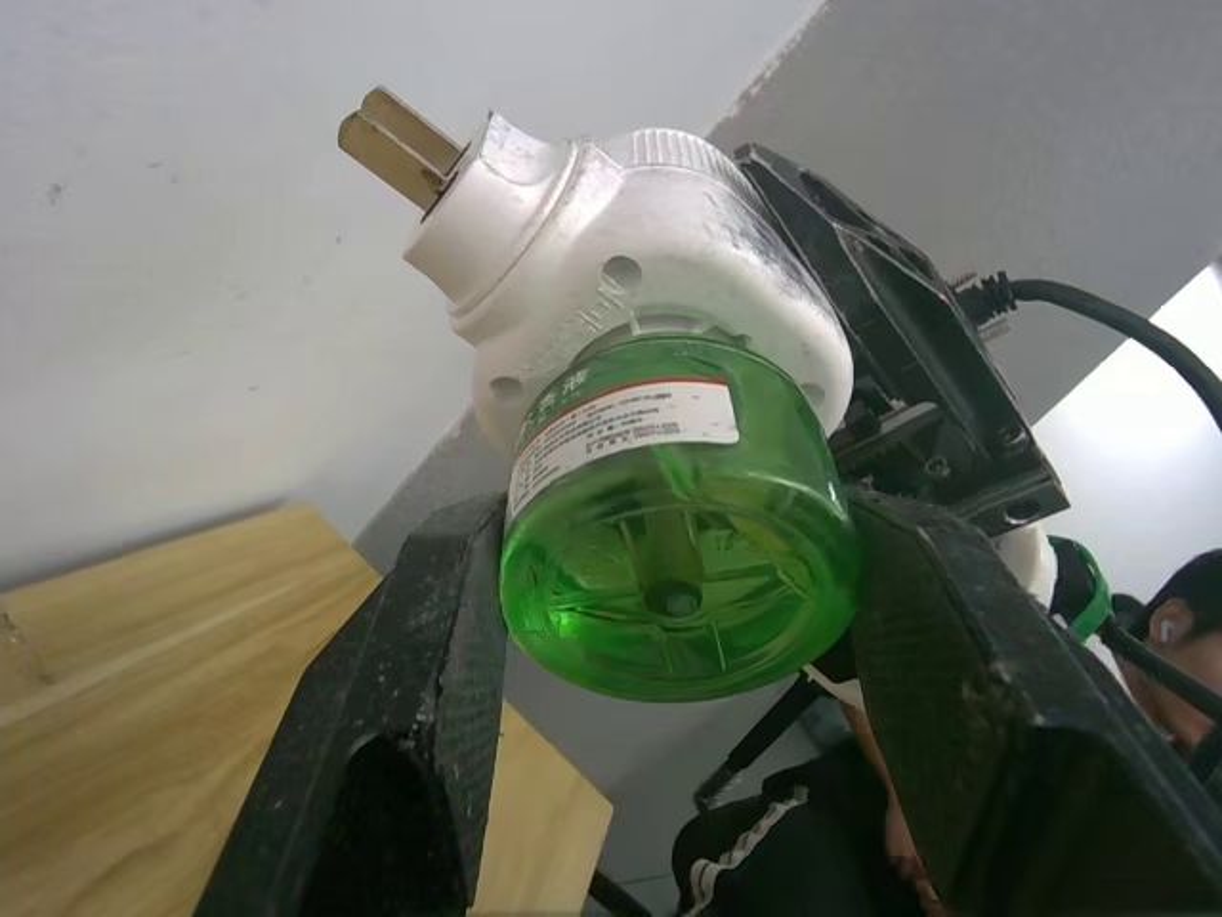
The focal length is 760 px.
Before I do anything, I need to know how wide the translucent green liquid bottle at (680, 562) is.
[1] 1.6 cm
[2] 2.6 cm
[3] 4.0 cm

3

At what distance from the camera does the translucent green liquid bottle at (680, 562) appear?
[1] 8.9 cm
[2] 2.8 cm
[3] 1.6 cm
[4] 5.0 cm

1

